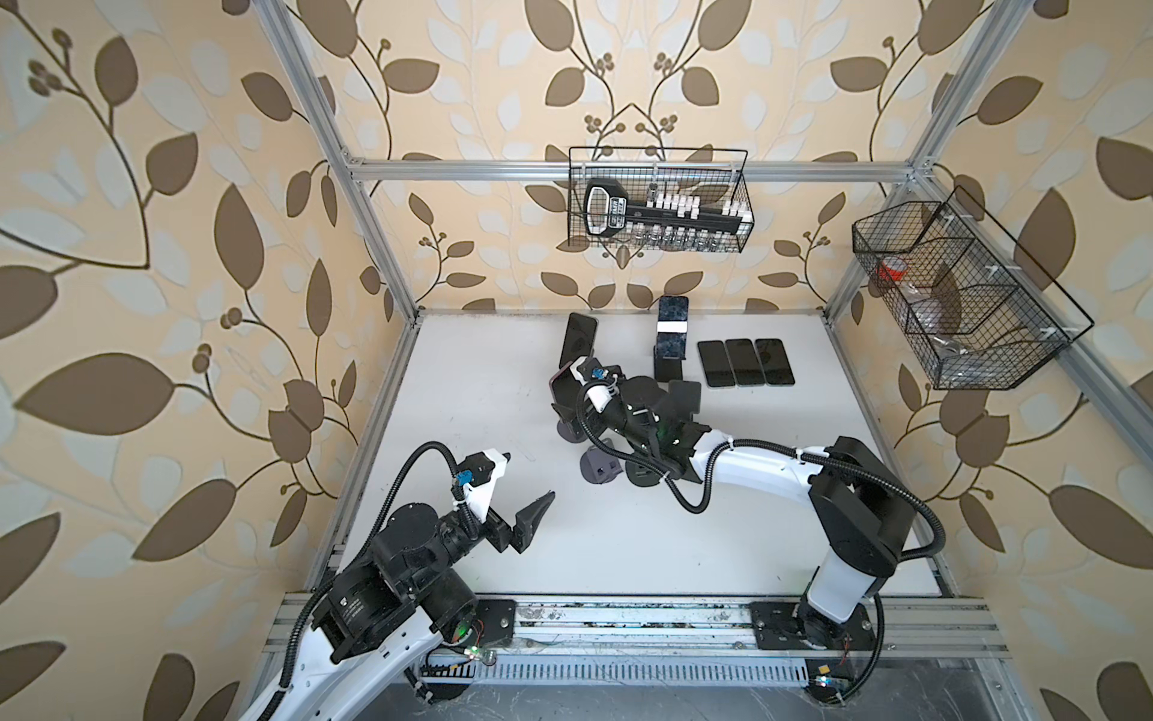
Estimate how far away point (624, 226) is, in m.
0.890
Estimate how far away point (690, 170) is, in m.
0.920
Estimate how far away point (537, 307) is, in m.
1.260
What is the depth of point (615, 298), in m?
1.245
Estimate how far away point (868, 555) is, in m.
0.465
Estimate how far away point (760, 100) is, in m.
0.853
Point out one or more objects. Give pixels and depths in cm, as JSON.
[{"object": "front right black phone", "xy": [716, 358], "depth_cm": 112.9}, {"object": "green front left phone", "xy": [746, 368], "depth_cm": 110.5}, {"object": "front aluminium rail", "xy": [558, 642], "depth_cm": 73.8}, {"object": "red capped clear item", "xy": [893, 269], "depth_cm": 89.2}, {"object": "purple round stand", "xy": [565, 430], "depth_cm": 99.5}, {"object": "back right phone", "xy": [674, 310], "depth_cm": 103.0}]
